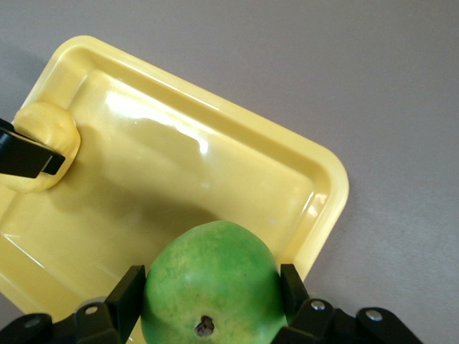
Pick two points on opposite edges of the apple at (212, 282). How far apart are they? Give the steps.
Actual size ≈ 6.8 cm
Edges: (145, 282), (280, 282)
Apparent size = 280 - 145 = 135 px
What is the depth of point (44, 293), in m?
0.265
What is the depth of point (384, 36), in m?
0.257
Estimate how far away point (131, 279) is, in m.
0.135
